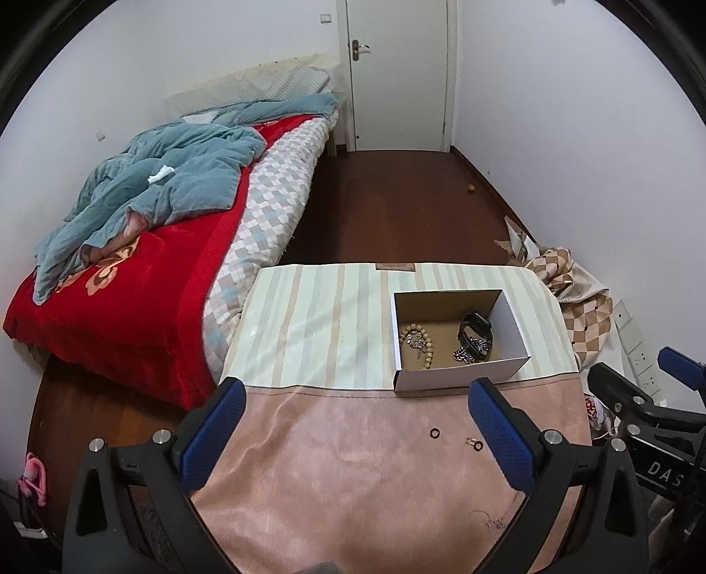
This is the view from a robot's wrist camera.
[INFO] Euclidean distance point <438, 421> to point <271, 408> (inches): 8.8
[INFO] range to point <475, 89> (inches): 52.5
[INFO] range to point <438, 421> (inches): 12.4
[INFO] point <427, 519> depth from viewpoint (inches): 9.1
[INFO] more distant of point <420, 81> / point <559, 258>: point <420, 81>
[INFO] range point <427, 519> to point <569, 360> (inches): 13.4
